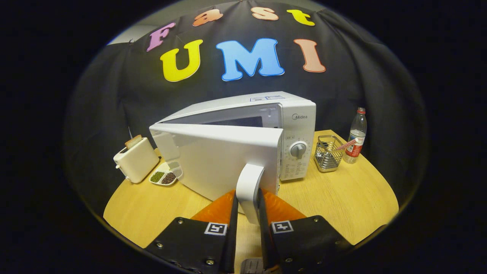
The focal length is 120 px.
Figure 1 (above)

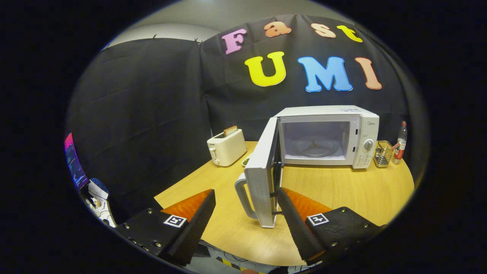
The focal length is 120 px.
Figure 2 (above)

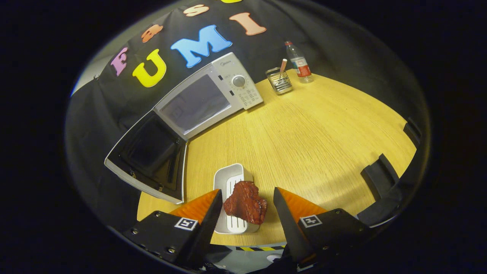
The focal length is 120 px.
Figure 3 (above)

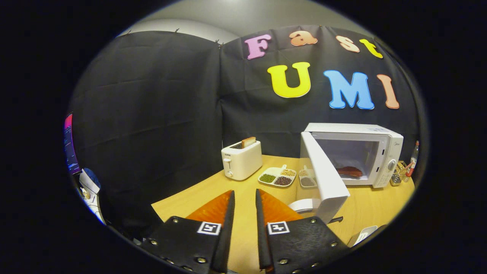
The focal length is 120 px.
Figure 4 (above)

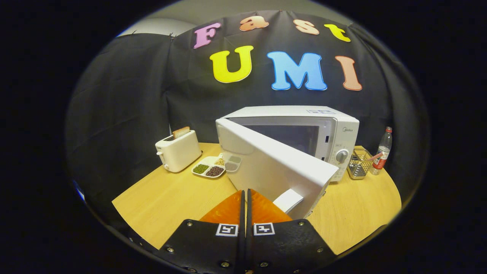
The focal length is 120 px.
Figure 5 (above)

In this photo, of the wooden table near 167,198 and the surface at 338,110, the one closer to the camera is the wooden table near 167,198.
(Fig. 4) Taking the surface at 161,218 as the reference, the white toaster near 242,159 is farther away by 231 millimeters.
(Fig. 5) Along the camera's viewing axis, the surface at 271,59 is 597 millimeters out.
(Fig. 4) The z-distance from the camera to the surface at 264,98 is 853 millimeters.
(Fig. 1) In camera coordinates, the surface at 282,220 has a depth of 75 millimeters.
